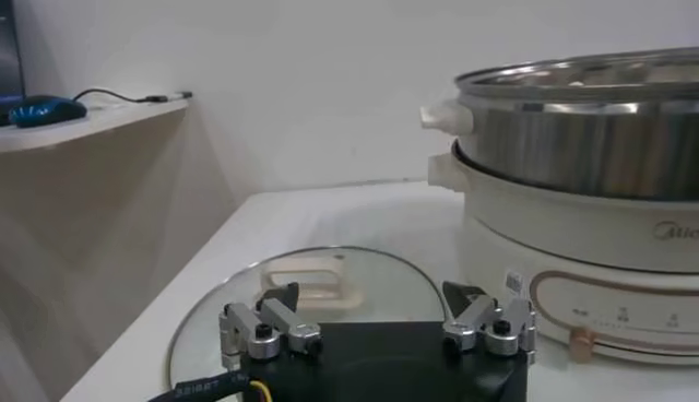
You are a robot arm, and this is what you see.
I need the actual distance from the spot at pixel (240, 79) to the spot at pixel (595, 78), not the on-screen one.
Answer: Roughly 57.5cm in a straight line.
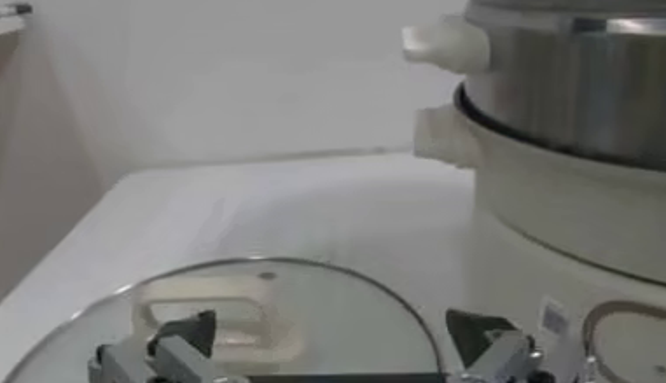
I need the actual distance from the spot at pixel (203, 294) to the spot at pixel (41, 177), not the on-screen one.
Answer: Roughly 52.5cm in a straight line.
